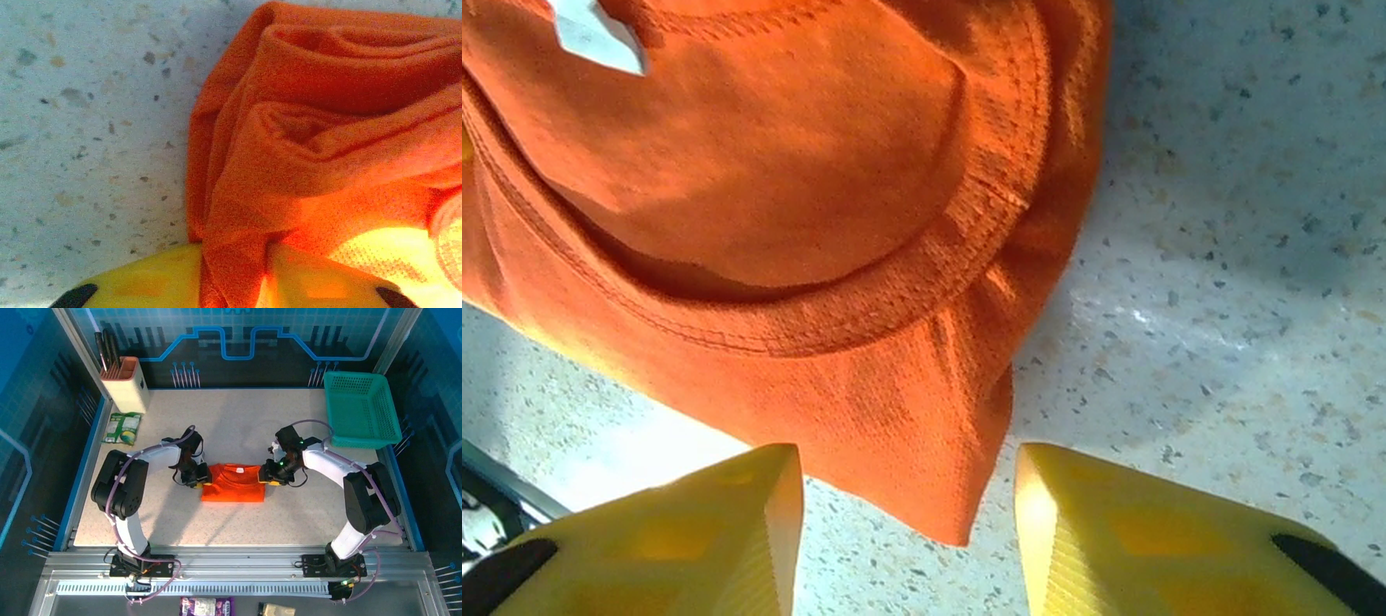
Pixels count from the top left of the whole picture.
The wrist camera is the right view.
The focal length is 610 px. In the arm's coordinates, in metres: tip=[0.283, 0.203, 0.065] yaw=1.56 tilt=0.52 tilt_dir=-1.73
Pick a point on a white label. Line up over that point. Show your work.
White label: pixel (590, 23)
Going straight down, the gripper lands at: (976, 386)
Gap right in the image ≈ -0.079 m
Gap up in the image ≈ 0.064 m
Image right, in the arm's axes = (cos(yaw), sin(yaw)) = (cos(1.56), sin(1.56)) = (0.011, 1.000)
Image up, in the arm's axes = (-sin(yaw), cos(yaw)) = (-1.000, 0.011)
Move = gap right * image right + gap up * image up = -0.079 * (0.011, 1.000) + 0.064 * (-1.000, 0.011) = (-0.065, -0.078) m
Target = tip + move = (0.283, 0.203) + (-0.065, -0.078) = (0.218, 0.125) m
Distance to move = sqrt((-0.065)^2 + (-0.078)^2) = 0.102 m
Lined up to begin with (within 0.02 m)? 0.102 >= 0.02, so no
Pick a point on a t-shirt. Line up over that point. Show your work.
T-shirt: pixel (758, 165)
Going straight down, the gripper lands at: (976, 386)
Gap right in the image ≈ -0.047 m
Gap up in the image ≈ 0.036 m
Image right, in the arm's axes = (cos(yaw), sin(yaw)) = (cos(1.56), sin(1.56)) = (0.011, 1.000)
Image up, in the arm's axes = (-sin(yaw), cos(yaw)) = (-1.000, 0.011)
Move = gap right * image right + gap up * image up = -0.047 * (0.011, 1.000) + 0.036 * (-1.000, 0.011) = (-0.037, -0.047) m
Target = tip + move = (0.283, 0.203) + (-0.037, -0.047) = (0.246, 0.156) m
Distance to move = sqrt((-0.037)^2 + (-0.047)^2) = 0.060 m
Lined up to begin with (within 0.02 m)? 0.060 >= 0.02, so no
